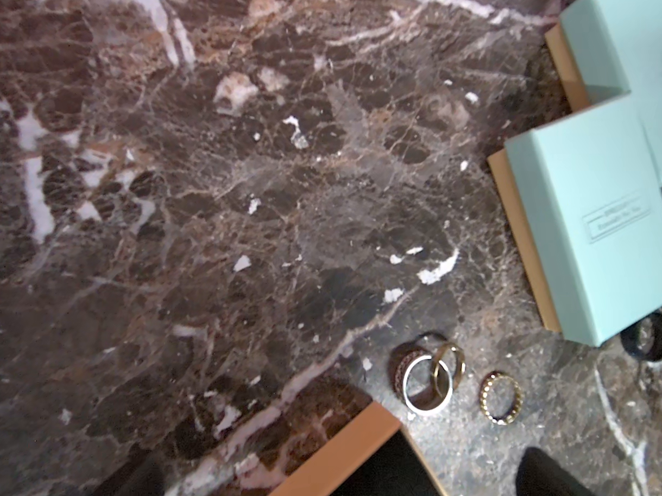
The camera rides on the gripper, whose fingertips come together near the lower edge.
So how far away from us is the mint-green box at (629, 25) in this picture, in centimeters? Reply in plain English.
Its depth is about 14.7 centimetres.
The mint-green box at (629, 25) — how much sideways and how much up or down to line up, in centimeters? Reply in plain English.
Translate 11.9 centimetres to the right and 10.1 centimetres up.
